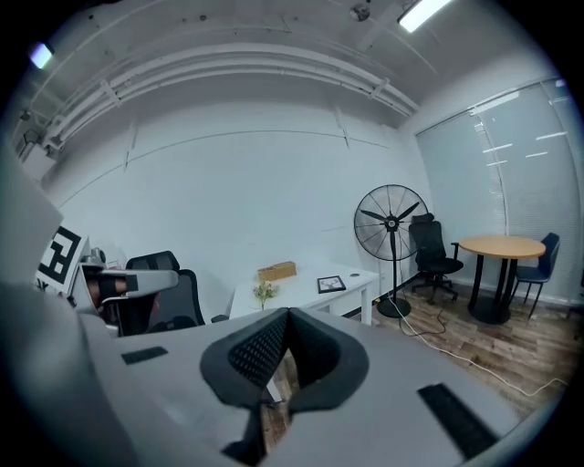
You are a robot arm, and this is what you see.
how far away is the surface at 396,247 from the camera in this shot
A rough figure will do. ~125 centimeters.
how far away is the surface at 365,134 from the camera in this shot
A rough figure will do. ~147 centimeters.
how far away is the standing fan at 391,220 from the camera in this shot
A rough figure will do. ~115 centimeters.
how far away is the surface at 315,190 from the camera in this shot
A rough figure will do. ~127 centimeters.
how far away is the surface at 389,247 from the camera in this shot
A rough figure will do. ~129 centimeters.
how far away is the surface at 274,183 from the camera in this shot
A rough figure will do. ~116 centimeters.
